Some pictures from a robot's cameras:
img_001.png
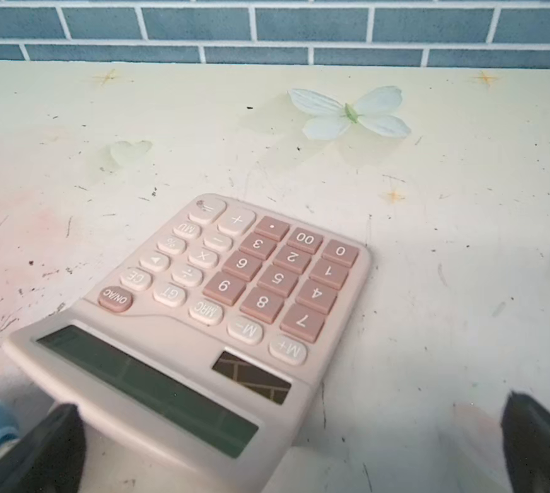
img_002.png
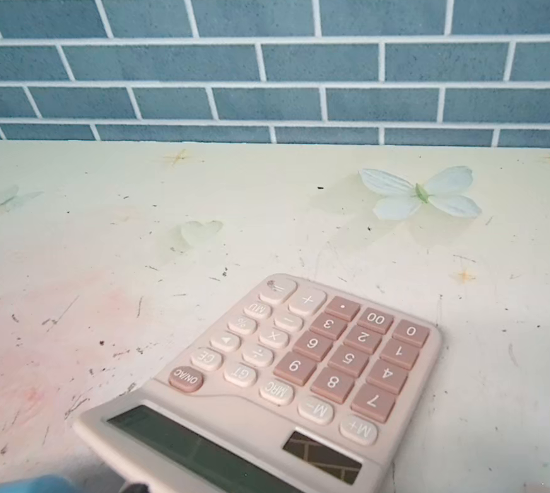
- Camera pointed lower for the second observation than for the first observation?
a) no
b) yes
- a
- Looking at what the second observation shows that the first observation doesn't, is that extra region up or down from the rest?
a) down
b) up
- b
